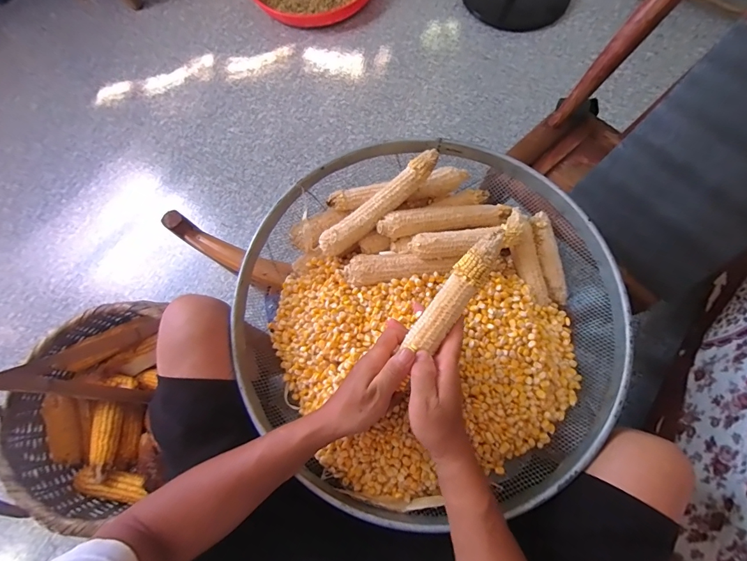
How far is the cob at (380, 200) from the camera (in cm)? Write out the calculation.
Edge pixels: (321, 253), (438, 157)
Real size: about 21.4 cm
Size in the image = sqrt((438 - 321)^2 + (253 - 157)^2) = 151 px
Focal length: about 370 px
Distance from the camera = focal length * real size / size in the image = 370 * 21.4 / 151 = 52.4 cm
